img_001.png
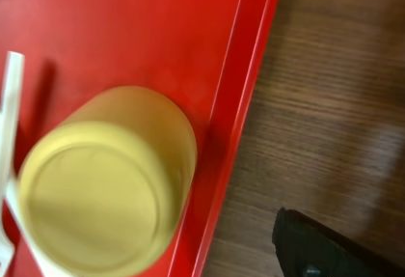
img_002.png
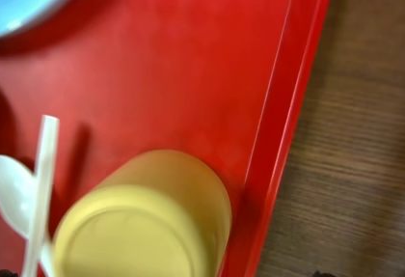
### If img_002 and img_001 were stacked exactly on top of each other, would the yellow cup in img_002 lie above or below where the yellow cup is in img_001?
Below

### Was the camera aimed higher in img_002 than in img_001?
Yes

